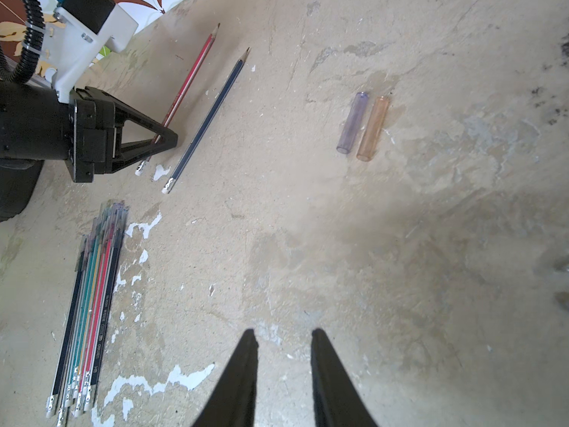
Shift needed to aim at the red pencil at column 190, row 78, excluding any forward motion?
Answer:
4.9 inches to the left / 2.7 inches up
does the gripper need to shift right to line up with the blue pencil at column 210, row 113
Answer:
no
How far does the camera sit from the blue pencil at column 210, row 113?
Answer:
approx. 11.7 inches
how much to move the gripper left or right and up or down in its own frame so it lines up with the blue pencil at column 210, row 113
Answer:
3.4 inches to the left / 1.5 inches up
